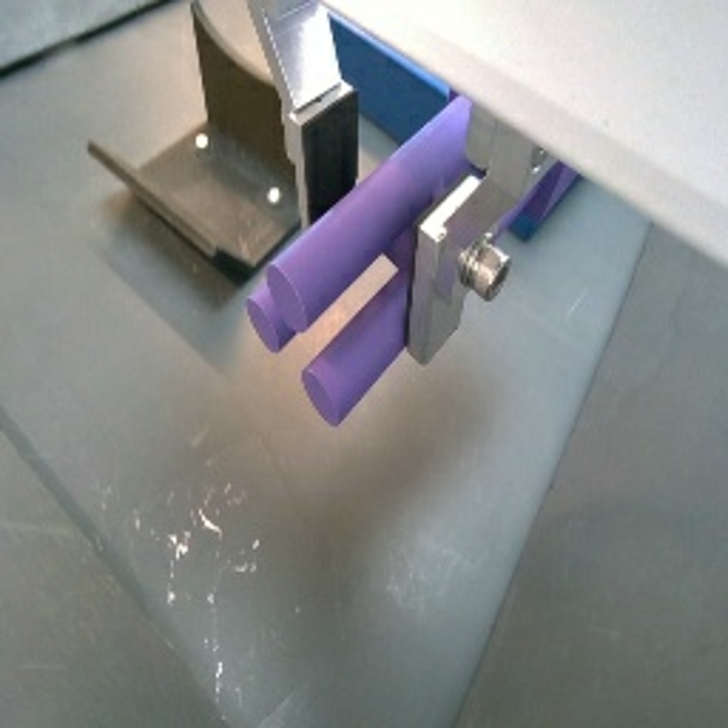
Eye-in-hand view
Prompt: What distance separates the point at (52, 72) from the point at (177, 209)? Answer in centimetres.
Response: 24.2 centimetres

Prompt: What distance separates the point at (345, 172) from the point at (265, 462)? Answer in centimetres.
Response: 13.5 centimetres

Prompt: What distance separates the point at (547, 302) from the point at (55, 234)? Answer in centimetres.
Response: 34.1 centimetres

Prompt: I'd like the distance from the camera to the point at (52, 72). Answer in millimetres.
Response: 393 millimetres

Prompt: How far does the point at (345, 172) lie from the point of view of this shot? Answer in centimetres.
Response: 14.2 centimetres

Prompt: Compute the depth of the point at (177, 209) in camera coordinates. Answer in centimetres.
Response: 26.6 centimetres

